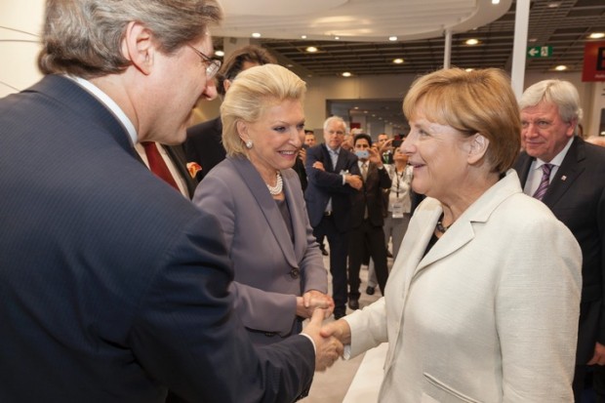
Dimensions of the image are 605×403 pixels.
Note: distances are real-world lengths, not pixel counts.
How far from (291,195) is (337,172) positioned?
120 inches

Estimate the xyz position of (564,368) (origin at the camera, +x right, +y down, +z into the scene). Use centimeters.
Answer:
(68, 43, 118)

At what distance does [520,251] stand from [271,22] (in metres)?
7.46

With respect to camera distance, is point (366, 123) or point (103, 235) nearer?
point (103, 235)

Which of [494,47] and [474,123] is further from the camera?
[494,47]

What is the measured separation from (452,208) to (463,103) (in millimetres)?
352

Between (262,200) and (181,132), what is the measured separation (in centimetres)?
71

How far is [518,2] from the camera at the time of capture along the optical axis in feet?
13.1

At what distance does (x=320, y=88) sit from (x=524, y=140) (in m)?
14.3

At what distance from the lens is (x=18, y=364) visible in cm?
81

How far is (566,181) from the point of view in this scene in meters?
2.42

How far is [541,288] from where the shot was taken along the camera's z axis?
1158 mm

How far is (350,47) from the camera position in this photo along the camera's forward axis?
38.0 feet

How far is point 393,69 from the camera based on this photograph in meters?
15.2

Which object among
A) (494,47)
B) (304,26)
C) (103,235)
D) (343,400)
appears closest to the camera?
(103,235)

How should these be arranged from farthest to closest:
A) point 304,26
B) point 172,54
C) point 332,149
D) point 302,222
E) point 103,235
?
point 304,26 > point 332,149 > point 302,222 > point 172,54 > point 103,235

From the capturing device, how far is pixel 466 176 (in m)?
1.46

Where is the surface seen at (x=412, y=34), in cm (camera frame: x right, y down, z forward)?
(211, -321, 879)

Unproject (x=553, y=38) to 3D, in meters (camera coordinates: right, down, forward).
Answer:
(5.90, -3.83, 10.72)

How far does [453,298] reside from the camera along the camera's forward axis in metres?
1.29

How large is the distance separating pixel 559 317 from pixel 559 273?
0.11 metres

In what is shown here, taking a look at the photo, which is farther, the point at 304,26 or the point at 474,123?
the point at 304,26

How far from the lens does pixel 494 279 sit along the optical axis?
1229mm
